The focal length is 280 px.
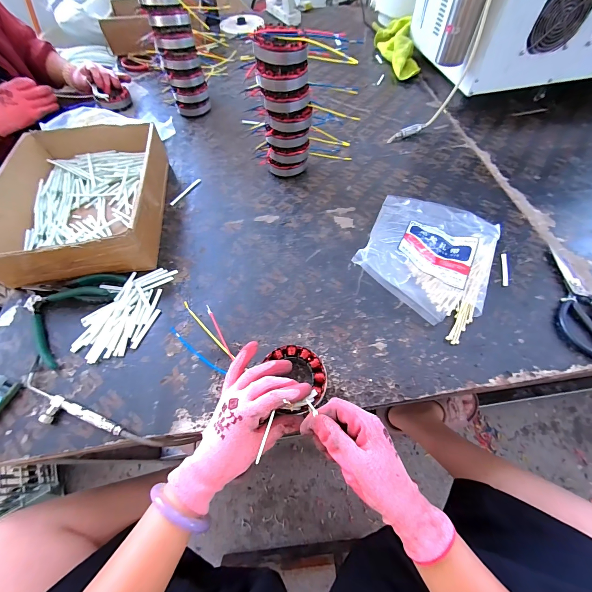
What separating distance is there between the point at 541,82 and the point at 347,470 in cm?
96.1

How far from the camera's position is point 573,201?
21.63 inches

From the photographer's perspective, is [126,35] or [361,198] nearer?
[361,198]

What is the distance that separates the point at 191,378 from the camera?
0.387 meters

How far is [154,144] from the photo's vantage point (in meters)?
0.543

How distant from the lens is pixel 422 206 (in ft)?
1.757

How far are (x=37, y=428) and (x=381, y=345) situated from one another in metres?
0.459

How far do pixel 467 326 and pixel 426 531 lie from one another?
271mm

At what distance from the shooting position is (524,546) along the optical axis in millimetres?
353

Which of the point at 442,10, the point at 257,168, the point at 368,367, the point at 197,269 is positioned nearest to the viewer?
the point at 368,367

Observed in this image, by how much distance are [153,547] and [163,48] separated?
0.870 metres

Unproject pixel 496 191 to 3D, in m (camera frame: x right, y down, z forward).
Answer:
(0.400, -0.208, 0.563)

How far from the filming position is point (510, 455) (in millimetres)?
796

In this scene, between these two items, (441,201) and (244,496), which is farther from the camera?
(244,496)

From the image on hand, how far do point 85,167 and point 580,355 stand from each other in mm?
914

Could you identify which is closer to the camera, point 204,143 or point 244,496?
point 204,143

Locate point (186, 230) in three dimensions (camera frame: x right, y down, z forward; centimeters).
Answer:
(-20.6, -12.4, 53.0)

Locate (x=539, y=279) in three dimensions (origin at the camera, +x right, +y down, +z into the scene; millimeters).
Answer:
(391, -26, 454)

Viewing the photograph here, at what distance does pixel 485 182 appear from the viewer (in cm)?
57.8

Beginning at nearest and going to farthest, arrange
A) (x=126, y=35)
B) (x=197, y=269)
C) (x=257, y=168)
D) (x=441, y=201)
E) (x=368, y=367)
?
(x=368, y=367), (x=197, y=269), (x=441, y=201), (x=257, y=168), (x=126, y=35)

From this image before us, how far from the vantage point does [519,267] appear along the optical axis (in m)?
0.467

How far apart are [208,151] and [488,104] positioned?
71.5cm

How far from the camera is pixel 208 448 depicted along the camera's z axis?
295mm
